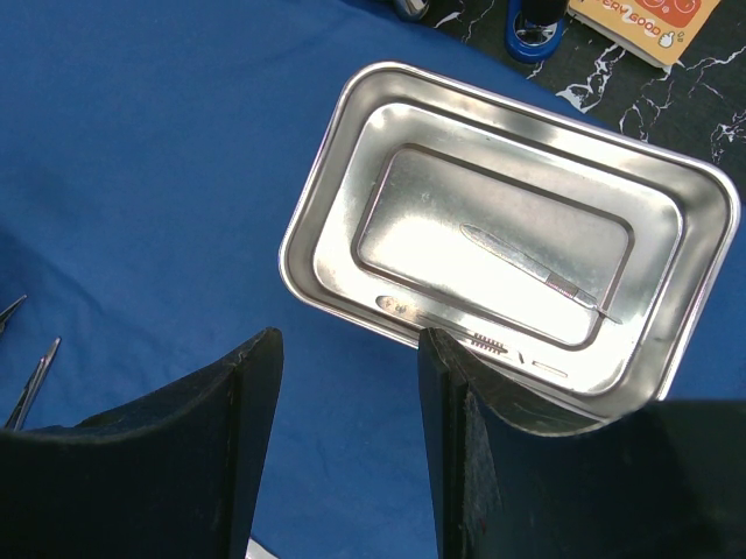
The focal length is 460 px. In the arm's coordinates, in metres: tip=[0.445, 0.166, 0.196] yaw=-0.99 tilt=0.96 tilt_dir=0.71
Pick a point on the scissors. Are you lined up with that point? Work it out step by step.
Scissors: pixel (16, 419)
Where the gripper would land, going straight down: (394, 325)
Gap right in the picture ≈ -0.304 m
Gap up in the picture ≈ -0.075 m
Picture right, in the arm's axes = (cos(yaw), sin(yaw)) = (cos(-0.99), sin(-0.99)) = (0.549, -0.836)
Picture up, in the arm's axes = (-sin(yaw), cos(yaw)) = (0.836, 0.549)
Move = gap right × picture right + gap up × picture up = -0.304 × (0.549, -0.836) + (-0.075) × (0.836, 0.549) = (-0.230, 0.213) m
New position = tip + move = (0.445, 0.166) + (-0.230, 0.213) = (0.215, 0.379) m
Length of the move = √((-0.230)² + 0.213²) = 0.313 m
Lined up (within 0.02 m)? 0.313 ≥ 0.02, so no
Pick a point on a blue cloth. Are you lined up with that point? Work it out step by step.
Blue cloth: pixel (164, 121)
Where the gripper would land, going straight down: (394, 325)
Gap right in the picture ≈ -0.177 m
Gap up in the picture ≈ 0.155 m
Picture right, in the arm's axes = (cos(yaw), sin(yaw)) = (cos(-0.99), sin(-0.99)) = (0.549, -0.836)
Picture up, in the arm's axes = (-sin(yaw), cos(yaw)) = (0.836, 0.549)
Move = gap right × picture right + gap up × picture up = -0.177 × (0.549, -0.836) + 0.155 × (0.836, 0.549) = (0.032, 0.233) m
New position = tip + move = (0.445, 0.166) + (0.032, 0.233) = (0.477, 0.399) m
Length of the move = √(0.032² + 0.233²) = 0.235 m
Lined up (within 0.02 m)? 0.235 ≥ 0.02, so no
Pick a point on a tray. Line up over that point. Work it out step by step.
Tray: pixel (464, 210)
Where the gripper would land, going straight down: (394, 325)
Gap right in the picture ≈ 0.046 m
Gap up in the picture ≈ 0.079 m
Picture right, in the arm's axes = (cos(yaw), sin(yaw)) = (cos(-0.99), sin(-0.99)) = (0.549, -0.836)
Picture up, in the arm's axes = (-sin(yaw), cos(yaw)) = (0.836, 0.549)
Move = gap right × picture right + gap up × picture up = 0.046 × (0.549, -0.836) + 0.079 × (0.836, 0.549) = (0.091, 0.005) m
New position = tip + move = (0.445, 0.166) + (0.091, 0.005) = (0.536, 0.171) m
Length of the move = √(0.091² + 0.005²) = 0.091 m
Lined up before the move (within 0.02 m)? 0.091 ≥ 0.02, so no
